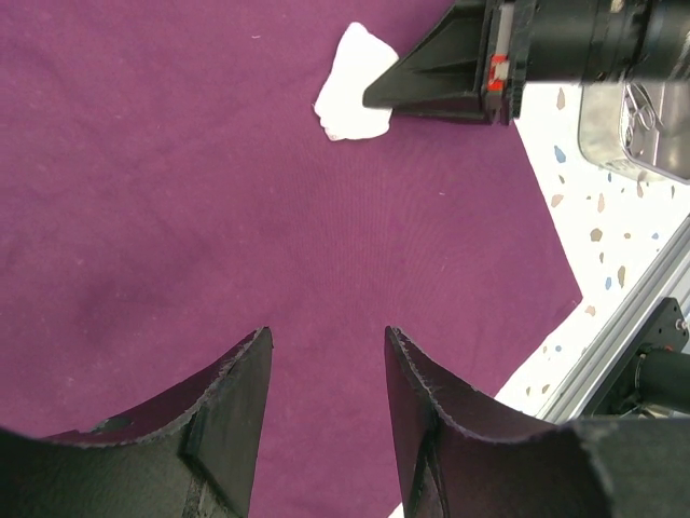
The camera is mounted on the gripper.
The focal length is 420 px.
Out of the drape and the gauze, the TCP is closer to the drape.
